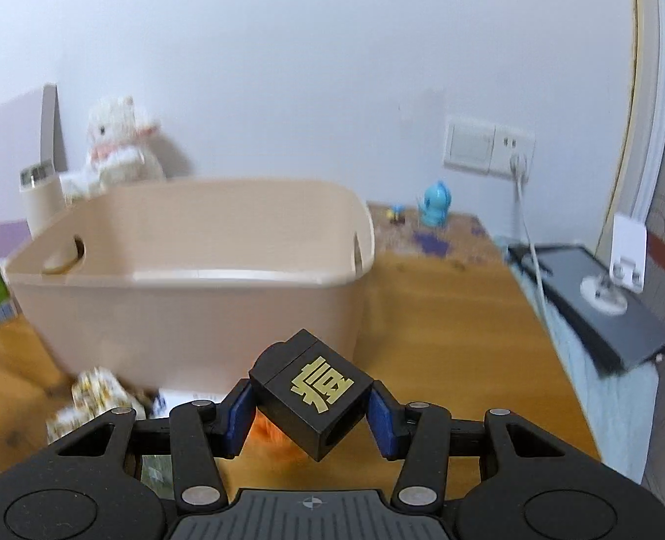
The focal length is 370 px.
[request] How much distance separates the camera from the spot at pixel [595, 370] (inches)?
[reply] about 16.5 in
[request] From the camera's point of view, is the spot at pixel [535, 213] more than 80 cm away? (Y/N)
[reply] N
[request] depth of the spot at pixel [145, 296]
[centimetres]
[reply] about 19.6 cm
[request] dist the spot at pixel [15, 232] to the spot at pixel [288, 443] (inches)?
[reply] about 32.4 in
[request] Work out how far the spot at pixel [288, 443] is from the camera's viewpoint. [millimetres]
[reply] about 209 mm
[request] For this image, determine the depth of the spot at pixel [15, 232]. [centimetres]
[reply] about 60.0 cm
